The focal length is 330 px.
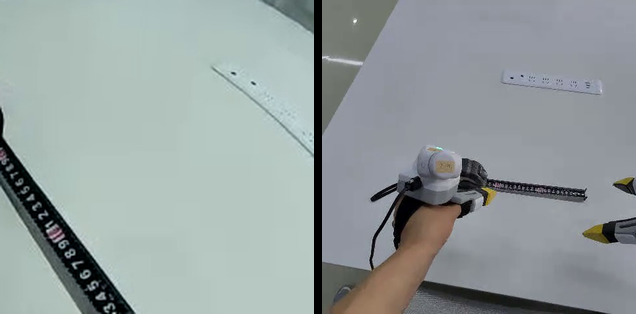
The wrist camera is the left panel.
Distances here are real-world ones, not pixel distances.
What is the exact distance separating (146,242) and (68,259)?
6.9 centimetres

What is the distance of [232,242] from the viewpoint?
0.931 ft

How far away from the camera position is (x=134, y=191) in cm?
29.1

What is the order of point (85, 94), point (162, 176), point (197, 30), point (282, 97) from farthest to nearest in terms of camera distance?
1. point (197, 30)
2. point (282, 97)
3. point (85, 94)
4. point (162, 176)

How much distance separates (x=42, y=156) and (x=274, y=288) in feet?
0.809

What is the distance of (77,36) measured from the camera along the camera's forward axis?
47.4 cm

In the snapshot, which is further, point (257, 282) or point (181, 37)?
point (181, 37)

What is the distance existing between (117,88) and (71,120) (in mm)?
86

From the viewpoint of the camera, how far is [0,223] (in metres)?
0.233

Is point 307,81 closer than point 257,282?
No

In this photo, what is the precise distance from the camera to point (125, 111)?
14.38 inches

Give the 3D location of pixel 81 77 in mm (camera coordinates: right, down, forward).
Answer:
(-90, -100, 394)

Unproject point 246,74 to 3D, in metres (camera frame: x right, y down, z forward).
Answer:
(0.155, -0.135, 0.516)

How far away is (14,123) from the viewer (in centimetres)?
31.3

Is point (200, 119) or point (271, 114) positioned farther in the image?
point (271, 114)

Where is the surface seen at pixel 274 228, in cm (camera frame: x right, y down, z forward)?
(12.2, 6.4, 30.9)

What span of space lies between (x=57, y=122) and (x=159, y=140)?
0.108m

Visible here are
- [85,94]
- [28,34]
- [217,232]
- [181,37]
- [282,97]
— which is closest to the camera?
[217,232]

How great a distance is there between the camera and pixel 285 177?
366mm

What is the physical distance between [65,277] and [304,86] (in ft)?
1.772

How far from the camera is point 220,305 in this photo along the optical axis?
9.44 inches

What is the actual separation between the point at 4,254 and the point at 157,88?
0.280 meters

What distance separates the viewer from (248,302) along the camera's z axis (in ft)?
0.814
